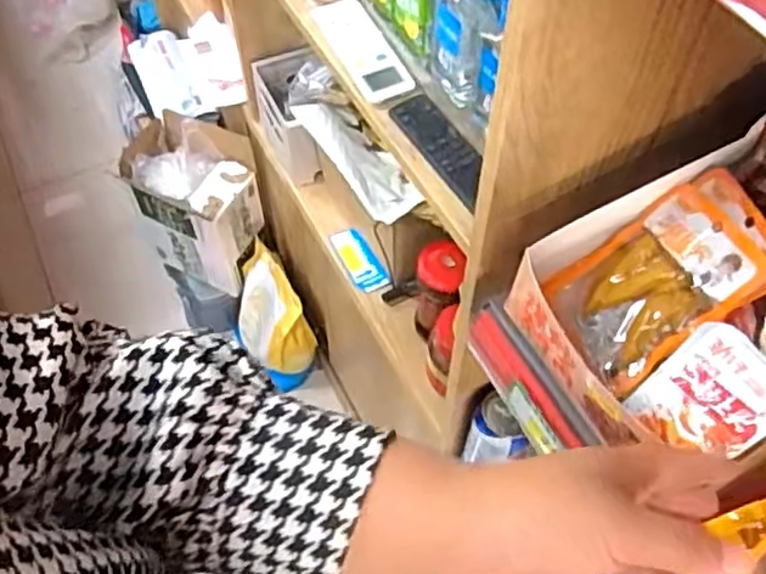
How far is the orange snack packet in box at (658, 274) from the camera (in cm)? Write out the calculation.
Opposite edges: (579, 343), (759, 212)
True size ≈ 15.6 cm
Size in pixels = sqrt((759 - 579)^2 + (343 - 212)^2) = 223 px
Focal length ≈ 760 px
Depth = focal length * true size / size in pixels = 760 * 15.6 / 223 = 53.2 cm
